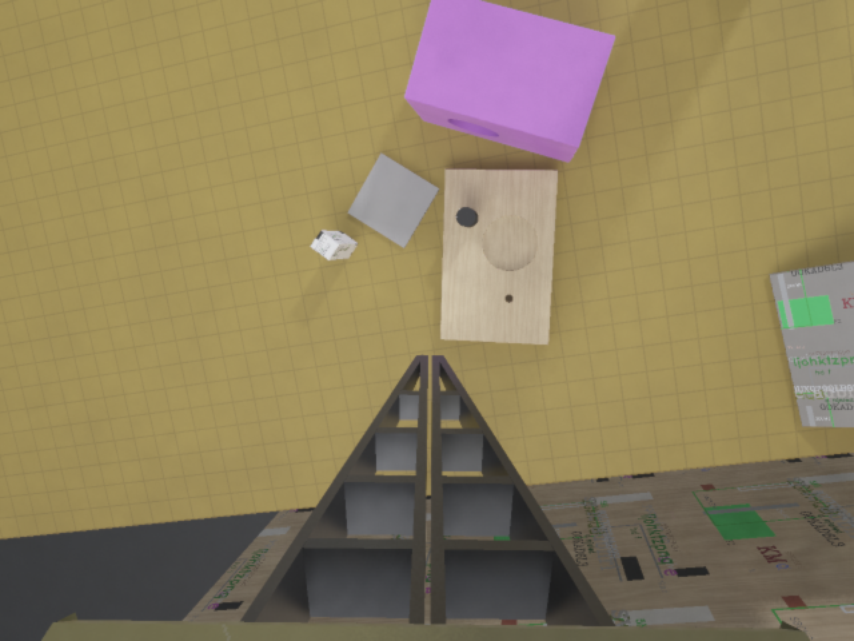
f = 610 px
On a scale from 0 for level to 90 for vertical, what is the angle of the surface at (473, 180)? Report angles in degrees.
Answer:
0
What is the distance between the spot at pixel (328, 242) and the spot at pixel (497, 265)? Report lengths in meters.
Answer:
0.135
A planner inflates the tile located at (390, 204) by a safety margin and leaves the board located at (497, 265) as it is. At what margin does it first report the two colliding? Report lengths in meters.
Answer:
0.006
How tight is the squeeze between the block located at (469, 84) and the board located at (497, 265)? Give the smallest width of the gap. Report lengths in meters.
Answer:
0.009
